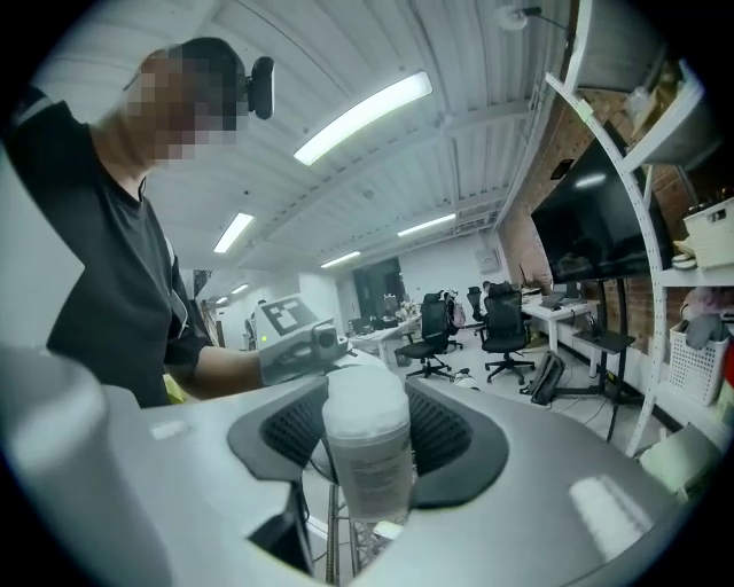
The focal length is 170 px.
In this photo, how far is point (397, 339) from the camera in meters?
4.398

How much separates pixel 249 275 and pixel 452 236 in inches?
221.87

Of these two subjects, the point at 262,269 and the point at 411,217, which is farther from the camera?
the point at 262,269

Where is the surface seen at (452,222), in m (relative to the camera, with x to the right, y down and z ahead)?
(2.040, -1.725, 3.717)

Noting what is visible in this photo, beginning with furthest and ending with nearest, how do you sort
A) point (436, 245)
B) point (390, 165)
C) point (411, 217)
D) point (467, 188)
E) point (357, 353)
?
point (436, 245)
point (411, 217)
point (467, 188)
point (390, 165)
point (357, 353)

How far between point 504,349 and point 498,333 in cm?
43.0

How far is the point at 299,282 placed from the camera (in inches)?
162.55

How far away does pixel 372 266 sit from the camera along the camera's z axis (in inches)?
182.14

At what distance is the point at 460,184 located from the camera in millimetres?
2439

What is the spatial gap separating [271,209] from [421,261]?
3653mm

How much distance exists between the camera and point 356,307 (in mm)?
4670

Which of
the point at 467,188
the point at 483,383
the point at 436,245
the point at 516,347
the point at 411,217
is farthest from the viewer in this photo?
the point at 436,245

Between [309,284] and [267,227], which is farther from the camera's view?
[309,284]

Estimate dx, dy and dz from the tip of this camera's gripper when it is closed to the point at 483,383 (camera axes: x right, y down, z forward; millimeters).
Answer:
(1370, 989, 1565)

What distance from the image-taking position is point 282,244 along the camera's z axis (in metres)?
3.360

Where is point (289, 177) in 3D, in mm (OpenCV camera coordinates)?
(-964, -1464, 1794)

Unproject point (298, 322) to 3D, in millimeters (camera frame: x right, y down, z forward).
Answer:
(-73, 30, 175)

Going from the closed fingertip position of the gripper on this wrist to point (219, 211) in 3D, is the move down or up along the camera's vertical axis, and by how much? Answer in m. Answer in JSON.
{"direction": "up", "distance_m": 1.270}

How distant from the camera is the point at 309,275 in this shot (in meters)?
4.355

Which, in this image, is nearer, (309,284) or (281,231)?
(281,231)

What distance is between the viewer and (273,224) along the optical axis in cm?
262.6

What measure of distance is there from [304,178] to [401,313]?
9.666 feet

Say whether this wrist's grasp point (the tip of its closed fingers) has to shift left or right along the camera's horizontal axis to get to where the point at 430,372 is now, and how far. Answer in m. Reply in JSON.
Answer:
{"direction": "right", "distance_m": 0.868}

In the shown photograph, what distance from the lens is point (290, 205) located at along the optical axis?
235.6 cm

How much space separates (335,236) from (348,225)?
536 millimetres

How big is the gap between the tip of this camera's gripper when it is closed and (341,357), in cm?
7.7

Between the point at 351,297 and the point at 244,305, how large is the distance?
303.6cm
